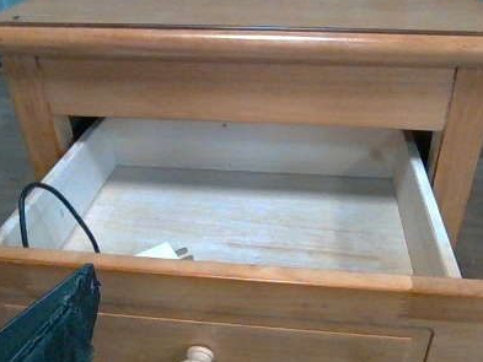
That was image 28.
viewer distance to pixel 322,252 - 459 mm
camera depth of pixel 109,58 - 428 mm
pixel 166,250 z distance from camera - 434 mm
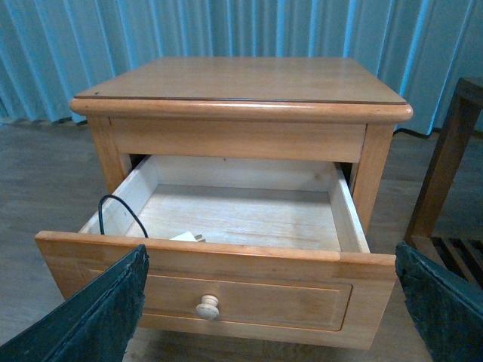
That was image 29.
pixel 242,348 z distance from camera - 618 mm
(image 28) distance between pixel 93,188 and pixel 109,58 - 164 mm
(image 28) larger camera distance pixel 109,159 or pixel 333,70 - Pixel 109,159
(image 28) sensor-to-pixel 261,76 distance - 421 mm
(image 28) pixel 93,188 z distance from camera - 536 mm
